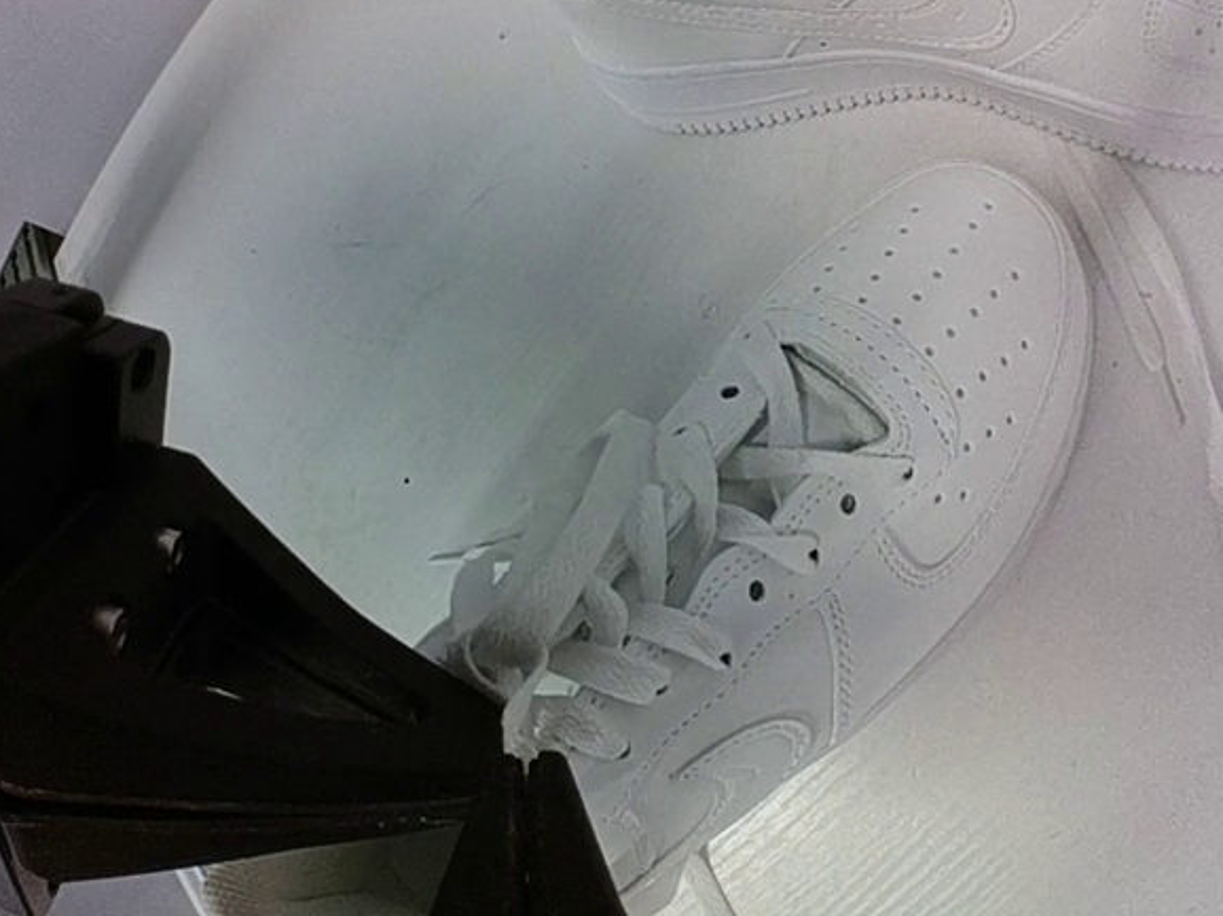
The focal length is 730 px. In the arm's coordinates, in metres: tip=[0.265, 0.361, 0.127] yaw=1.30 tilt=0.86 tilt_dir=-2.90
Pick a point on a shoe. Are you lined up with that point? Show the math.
Shoe: at (703, 608)
Spot straight below the gripper: (629, 736)
Error right in the picture ≈ 0.011 m
Error up in the picture ≈ 0.023 m
Picture right, in the arm's axes = (cos(yaw), sin(yaw)) = (cos(1.30), sin(1.30)) = (0.267, 0.964)
Picture up, in the arm's axes = (-sin(yaw), cos(yaw)) = (-0.964, 0.267)
Move = error right × picture right + error up × picture up = 0.011 × (0.267, 0.964) + 0.023 × (-0.964, 0.267) = (-0.019, 0.017) m
Goal = tip + move = (0.265, 0.361) + (-0.019, 0.017) = (0.246, 0.378) m
Distance to move = √((-0.019)² + 0.017²) = 0.025 m
Lined up (within 0.02 m)? 0.025 ≥ 0.02, so no
